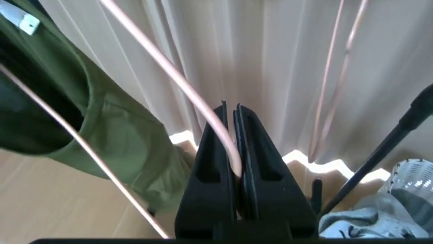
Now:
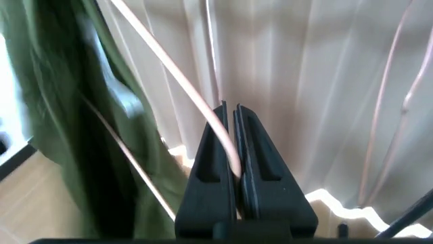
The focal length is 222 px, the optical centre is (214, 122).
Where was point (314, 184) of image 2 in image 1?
[288, 146]
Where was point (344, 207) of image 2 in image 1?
[317, 163]
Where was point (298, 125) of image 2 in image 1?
[266, 90]
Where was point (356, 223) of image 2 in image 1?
[329, 175]
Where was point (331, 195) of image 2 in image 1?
[305, 155]
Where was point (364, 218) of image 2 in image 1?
[336, 170]
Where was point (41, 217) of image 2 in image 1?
[16, 215]
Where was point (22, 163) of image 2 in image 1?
out of view
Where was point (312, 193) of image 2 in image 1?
[287, 155]
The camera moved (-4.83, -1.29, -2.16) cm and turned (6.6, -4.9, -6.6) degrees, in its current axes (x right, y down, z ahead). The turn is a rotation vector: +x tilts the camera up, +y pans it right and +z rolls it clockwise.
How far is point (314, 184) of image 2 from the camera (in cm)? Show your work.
Match in image 1: (288, 146)
Lens distortion: small
Without the rotation = (288, 146) rotated by (-6.6, 4.9, 6.6) degrees = (307, 184)
Parallax in x = 307 - 314 = -7 px, too small to triangulate
Depth ~ 111.8 cm
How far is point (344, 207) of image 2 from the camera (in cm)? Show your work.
Match in image 1: (317, 163)
Lens distortion: small
Without the rotation = (317, 163) rotated by (-6.6, 4.9, 6.6) degrees = (337, 206)
Parallax in x = 337 - 344 = -7 px, too small to triangulate
Depth ~ 105.5 cm
